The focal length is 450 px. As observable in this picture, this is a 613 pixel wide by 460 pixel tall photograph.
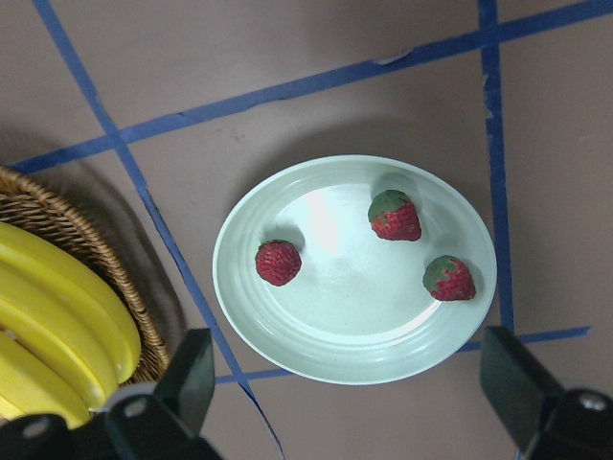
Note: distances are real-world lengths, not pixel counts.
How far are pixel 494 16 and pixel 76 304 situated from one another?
0.322m

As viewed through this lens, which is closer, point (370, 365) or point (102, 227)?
point (102, 227)

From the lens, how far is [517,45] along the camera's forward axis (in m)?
0.247

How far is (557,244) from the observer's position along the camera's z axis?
313 millimetres

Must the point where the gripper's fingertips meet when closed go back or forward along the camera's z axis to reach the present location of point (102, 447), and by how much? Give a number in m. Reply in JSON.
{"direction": "back", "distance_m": 0.064}

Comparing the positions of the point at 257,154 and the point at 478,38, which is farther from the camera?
the point at 257,154

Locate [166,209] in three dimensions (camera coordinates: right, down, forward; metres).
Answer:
(-0.106, -0.014, 0.322)

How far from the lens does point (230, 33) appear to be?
255 millimetres

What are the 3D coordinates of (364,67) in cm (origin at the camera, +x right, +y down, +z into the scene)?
(2.9, -9.4, 26.0)

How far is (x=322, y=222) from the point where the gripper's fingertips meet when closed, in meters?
0.157

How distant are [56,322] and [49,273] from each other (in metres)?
0.036

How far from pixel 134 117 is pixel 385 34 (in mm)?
163

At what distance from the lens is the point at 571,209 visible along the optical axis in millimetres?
297

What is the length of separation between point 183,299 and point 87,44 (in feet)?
0.649

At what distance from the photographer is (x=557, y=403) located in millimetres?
104

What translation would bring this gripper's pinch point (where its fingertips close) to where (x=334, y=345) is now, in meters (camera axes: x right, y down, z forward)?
(0.005, 0.057, 0.206)

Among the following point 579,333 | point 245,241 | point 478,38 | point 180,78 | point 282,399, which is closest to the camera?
point 478,38

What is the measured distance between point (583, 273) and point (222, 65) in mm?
287

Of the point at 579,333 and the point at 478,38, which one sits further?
the point at 579,333

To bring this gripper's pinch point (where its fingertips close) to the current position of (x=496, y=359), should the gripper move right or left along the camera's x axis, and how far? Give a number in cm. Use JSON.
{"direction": "right", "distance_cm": 4.3}

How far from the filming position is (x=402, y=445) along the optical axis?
0.447 m

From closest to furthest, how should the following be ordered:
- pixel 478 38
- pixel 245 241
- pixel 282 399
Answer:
1. pixel 478 38
2. pixel 245 241
3. pixel 282 399

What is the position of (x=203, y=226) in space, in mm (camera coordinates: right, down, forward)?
(-81, -2, 328)

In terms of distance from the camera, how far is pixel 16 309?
0.919 feet

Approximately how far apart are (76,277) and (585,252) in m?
0.361

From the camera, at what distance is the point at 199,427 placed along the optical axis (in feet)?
0.427

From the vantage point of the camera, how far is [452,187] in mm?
296
